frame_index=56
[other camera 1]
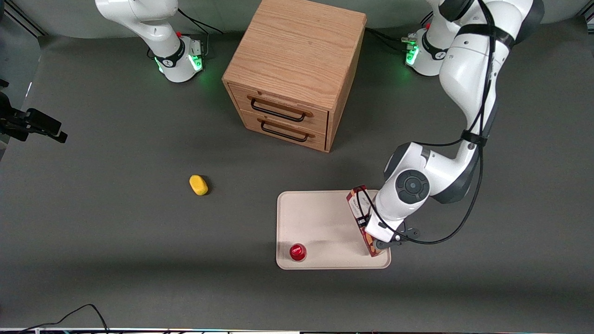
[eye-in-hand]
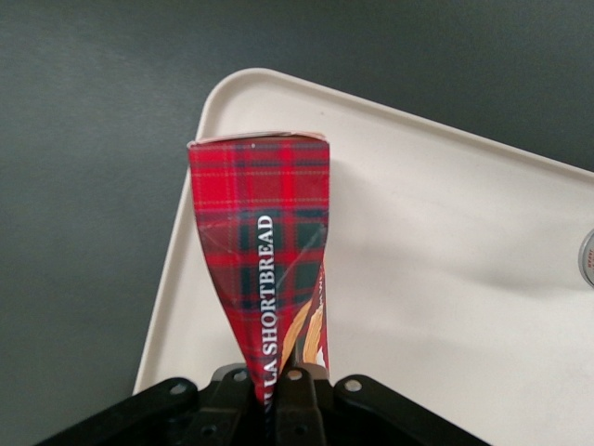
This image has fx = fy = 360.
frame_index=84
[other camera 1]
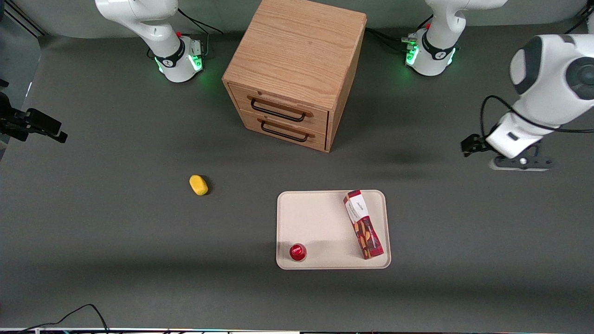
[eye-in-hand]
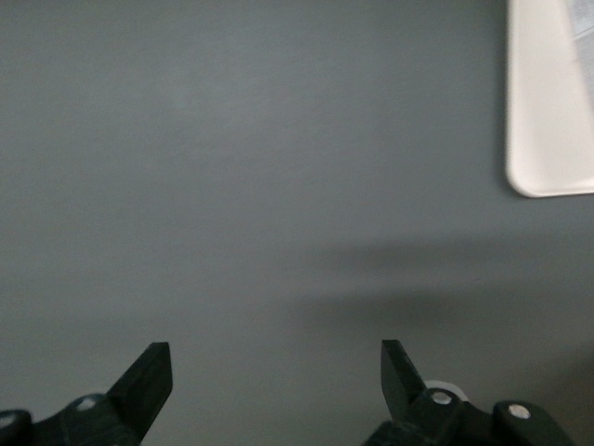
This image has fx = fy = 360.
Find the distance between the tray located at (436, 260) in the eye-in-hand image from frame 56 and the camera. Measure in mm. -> About 247 mm
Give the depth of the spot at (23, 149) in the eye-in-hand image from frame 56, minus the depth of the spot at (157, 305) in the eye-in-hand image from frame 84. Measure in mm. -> -211 mm
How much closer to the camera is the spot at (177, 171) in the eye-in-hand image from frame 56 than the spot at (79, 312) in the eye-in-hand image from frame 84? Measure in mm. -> 209 mm
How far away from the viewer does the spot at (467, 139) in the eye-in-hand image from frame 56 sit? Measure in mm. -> About 232 mm
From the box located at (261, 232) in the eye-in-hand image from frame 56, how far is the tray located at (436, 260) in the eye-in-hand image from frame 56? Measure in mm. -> About 176 mm
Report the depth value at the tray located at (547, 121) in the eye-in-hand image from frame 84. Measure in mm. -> About 378 mm
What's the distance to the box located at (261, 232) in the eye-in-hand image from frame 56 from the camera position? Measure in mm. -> About 107 mm
